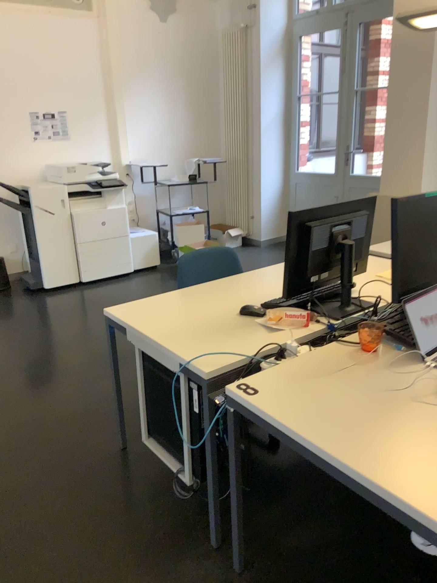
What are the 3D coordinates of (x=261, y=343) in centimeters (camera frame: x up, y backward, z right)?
(-22, -177, 16)

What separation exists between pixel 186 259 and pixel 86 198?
261 centimetres

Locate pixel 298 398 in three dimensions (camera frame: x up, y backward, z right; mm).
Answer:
(-329, -1406, 234)

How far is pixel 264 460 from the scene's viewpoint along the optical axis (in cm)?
224

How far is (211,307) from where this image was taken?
2131 mm

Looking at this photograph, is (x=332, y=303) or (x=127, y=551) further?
(x=332, y=303)

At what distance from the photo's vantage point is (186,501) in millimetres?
2025

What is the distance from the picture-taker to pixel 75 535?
6.15 feet

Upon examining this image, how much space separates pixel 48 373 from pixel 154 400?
1401mm

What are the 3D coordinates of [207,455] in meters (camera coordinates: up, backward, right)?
(-0.65, -1.86, -0.04)

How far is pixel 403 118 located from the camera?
3400 mm

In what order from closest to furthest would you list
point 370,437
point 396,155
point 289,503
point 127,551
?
point 370,437
point 127,551
point 289,503
point 396,155

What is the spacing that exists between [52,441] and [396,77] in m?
3.14

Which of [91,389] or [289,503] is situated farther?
[91,389]

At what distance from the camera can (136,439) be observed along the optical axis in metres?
2.30

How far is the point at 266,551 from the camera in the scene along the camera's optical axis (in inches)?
70.1

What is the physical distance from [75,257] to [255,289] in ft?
9.83

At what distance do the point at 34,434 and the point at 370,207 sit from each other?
200 centimetres

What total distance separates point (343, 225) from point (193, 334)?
0.77m

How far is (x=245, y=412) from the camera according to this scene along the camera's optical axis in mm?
1415

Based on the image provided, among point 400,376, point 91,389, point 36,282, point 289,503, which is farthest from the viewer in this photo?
point 36,282

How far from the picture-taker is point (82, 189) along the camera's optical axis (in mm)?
4832
